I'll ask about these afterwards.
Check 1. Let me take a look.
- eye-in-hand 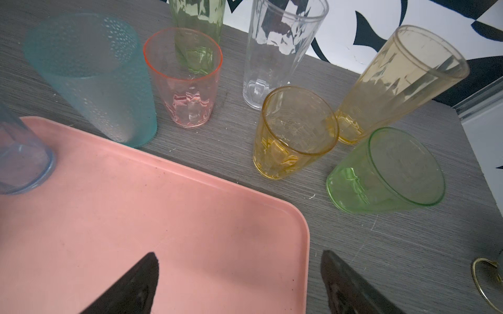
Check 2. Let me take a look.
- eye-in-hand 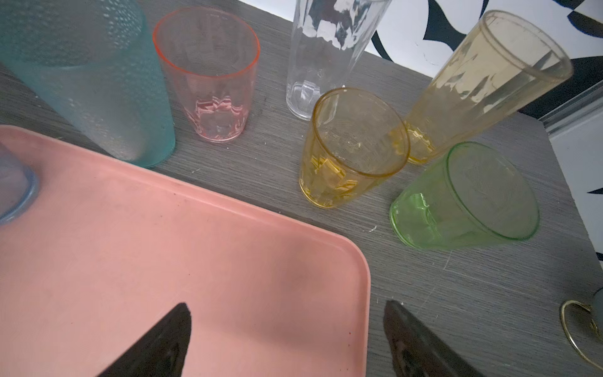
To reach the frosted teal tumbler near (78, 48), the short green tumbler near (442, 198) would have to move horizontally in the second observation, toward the left.
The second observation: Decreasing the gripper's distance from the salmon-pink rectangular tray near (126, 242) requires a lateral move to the left.
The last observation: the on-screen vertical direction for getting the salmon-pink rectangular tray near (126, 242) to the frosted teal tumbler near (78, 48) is up
